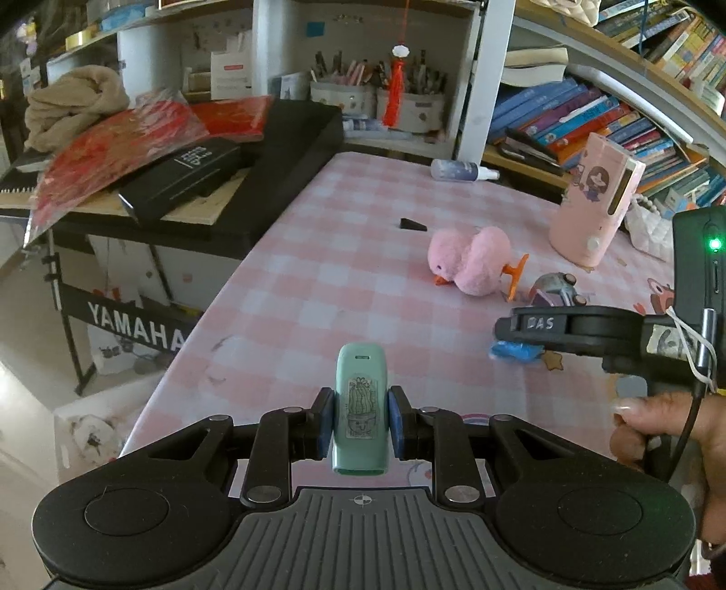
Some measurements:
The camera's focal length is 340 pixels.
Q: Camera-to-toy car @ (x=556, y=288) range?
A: 28.3 cm
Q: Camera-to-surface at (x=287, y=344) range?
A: 25.8 cm
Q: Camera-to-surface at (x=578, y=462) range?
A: 6.3 cm
